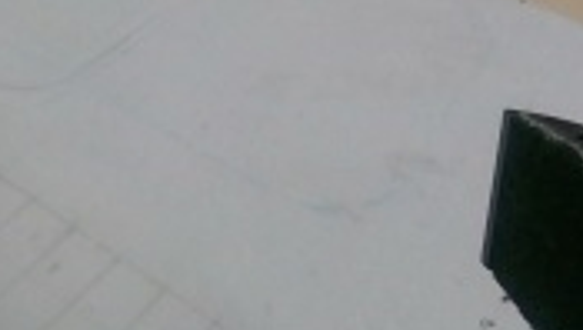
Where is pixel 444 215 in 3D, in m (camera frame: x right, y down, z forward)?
(0.054, 0.018, 0.280)

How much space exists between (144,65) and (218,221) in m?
0.090

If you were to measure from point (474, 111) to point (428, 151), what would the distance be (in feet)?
0.124

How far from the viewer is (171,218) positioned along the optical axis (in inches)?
9.93

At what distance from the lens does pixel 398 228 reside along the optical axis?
271mm

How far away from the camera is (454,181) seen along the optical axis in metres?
0.295

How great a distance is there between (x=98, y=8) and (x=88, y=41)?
0.027 metres

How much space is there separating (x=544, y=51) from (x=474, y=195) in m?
0.115

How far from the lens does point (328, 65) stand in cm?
33.2

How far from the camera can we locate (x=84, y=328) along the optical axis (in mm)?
216

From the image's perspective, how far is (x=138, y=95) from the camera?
294 millimetres

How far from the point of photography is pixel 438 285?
0.845 feet

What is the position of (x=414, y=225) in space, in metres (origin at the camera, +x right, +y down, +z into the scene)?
(0.042, 0.021, 0.274)

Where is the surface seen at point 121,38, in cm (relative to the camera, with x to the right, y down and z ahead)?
(-7.7, -5.7, 31.7)

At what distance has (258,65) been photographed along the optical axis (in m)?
0.323

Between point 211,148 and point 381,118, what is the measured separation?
2.99 inches

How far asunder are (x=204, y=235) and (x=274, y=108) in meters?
0.075

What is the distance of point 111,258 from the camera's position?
0.771 ft
